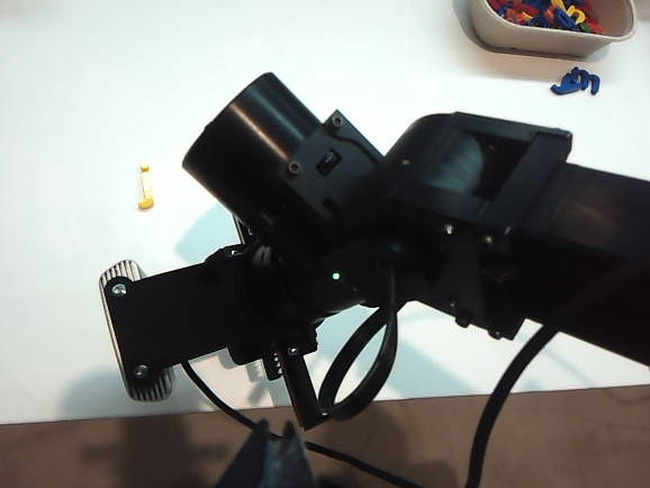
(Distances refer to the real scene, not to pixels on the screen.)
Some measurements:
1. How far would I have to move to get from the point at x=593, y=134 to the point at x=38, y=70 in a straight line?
A string stretched from the point at x=593, y=134 to the point at x=38, y=70 would measure 0.551 metres.
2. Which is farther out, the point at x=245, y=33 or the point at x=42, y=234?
Checking the point at x=245, y=33 against the point at x=42, y=234, the farther from the camera turns out to be the point at x=245, y=33.
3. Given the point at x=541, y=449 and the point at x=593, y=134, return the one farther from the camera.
Given the point at x=541, y=449 and the point at x=593, y=134, the farther one from the lens is the point at x=541, y=449.
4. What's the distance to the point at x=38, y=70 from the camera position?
The camera's distance to the point at x=38, y=70 comes out to 0.450 metres.
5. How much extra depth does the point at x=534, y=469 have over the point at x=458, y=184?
The front-to-back separation from the point at x=458, y=184 back to the point at x=534, y=469 is 0.973 metres.
